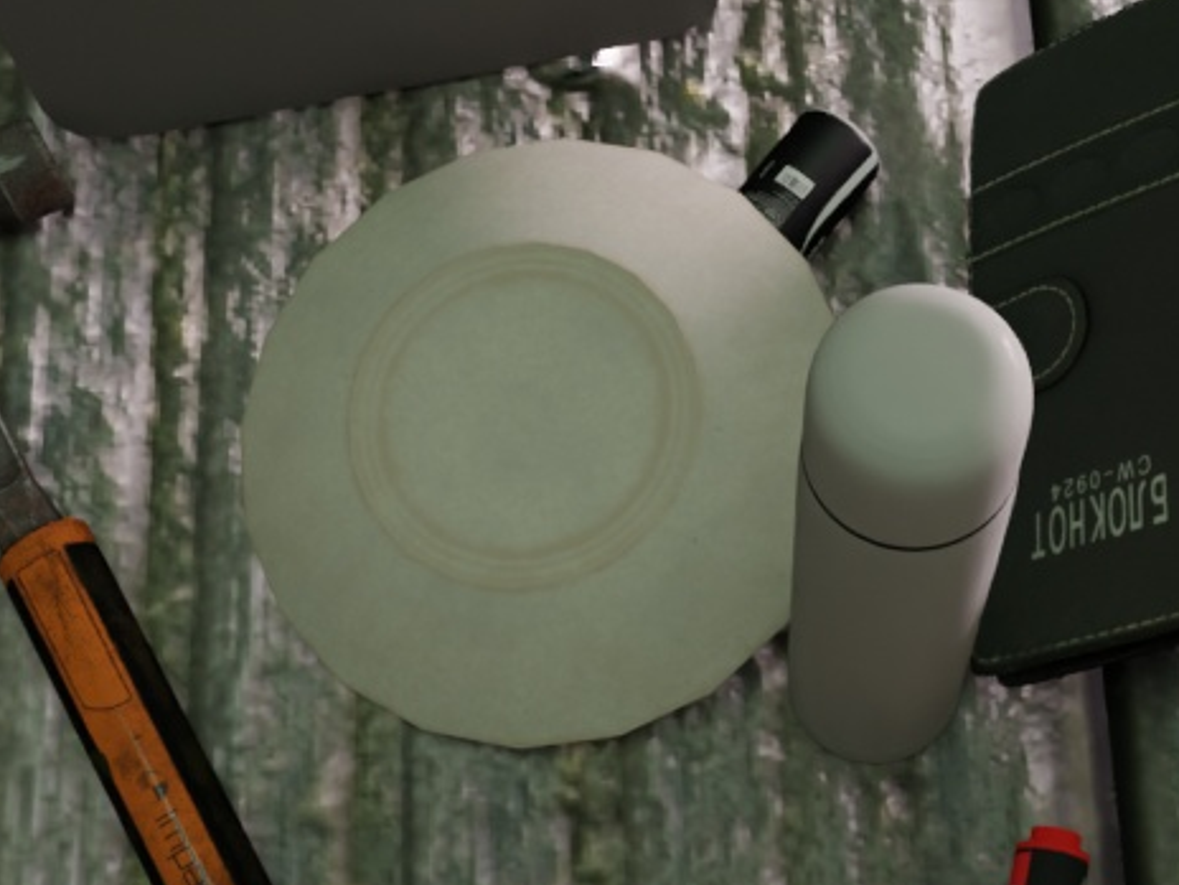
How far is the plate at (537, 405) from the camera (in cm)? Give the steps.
Opposite edges: (537, 140), (537, 746)
Physical size across the line of sight ≈ 18.0 cm
Apparent size = 746 − 140 = 606 px
Focal length ≈ 2330 px
Distance from the camera = focal length × physical size ÷ apparent size = 2330 × 18.0 ÷ 606 = 69.2 cm
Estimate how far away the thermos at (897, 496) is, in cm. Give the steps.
Opposite edges: (930, 284), (885, 765)
Physical size across the line of sight ≈ 12.4 cm
Apparent size = √((930 − 885)² + (765 − 284)²) = 483 px
Distance from the camera = focal length × physical size ÷ apparent size = 2330 × 12.4 ÷ 483 = 59.8 cm
